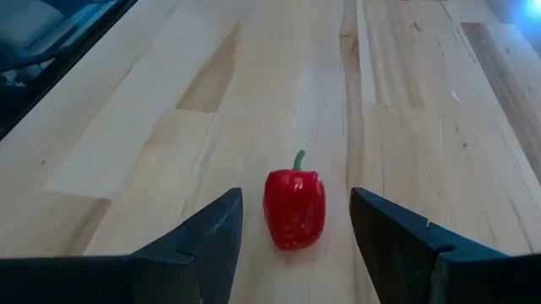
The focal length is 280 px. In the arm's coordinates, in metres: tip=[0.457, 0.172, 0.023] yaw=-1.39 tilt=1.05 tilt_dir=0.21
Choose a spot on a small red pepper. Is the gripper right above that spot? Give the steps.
Small red pepper: pixel (295, 208)
Where the gripper would land: (301, 211)
Offset right in the picture ≈ -0.002 m
Offset up in the picture ≈ 0.001 m
Picture right, in the arm's axes = (cos(yaw), sin(yaw)) = (cos(-1.39), sin(-1.39)) = (0.180, -0.984)
Picture up, in the arm's axes = (-sin(yaw), cos(yaw)) = (0.984, 0.180)
Move = offset right · picture right + offset up · picture up = -0.002 · (0.180, -0.984) + 0.001 · (0.984, 0.180) = (0.001, 0.002) m
Goal = tip + move = (0.457, 0.172) + (0.001, 0.002) = (0.458, 0.174) m
Distance to move = √(0.001² + 0.002²) = 0.002 m
Lined up (within 0.02 m)? 0.002 < 0.02, so yes
